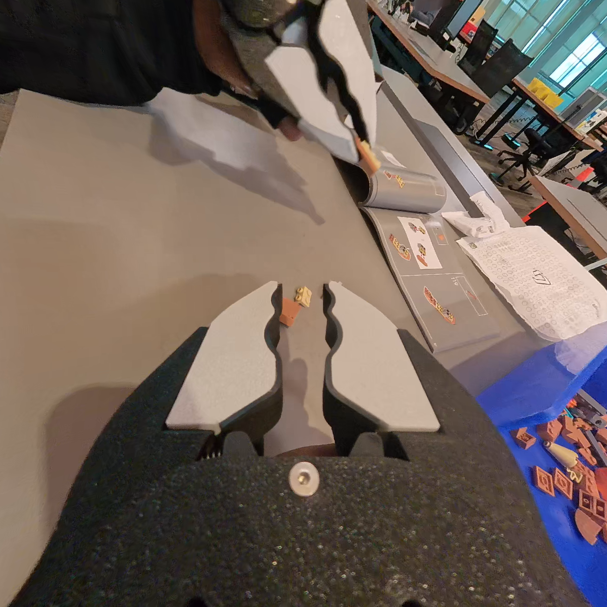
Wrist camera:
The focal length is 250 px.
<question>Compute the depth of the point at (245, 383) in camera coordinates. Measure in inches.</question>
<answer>2.9</answer>
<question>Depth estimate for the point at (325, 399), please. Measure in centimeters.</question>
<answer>7.5</answer>
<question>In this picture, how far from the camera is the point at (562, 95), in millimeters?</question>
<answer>4528</answer>
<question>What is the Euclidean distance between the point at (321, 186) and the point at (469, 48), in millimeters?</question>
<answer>5212</answer>
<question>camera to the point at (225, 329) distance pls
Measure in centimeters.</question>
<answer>9.3</answer>
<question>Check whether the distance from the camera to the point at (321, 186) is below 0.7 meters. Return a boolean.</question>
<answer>True</answer>
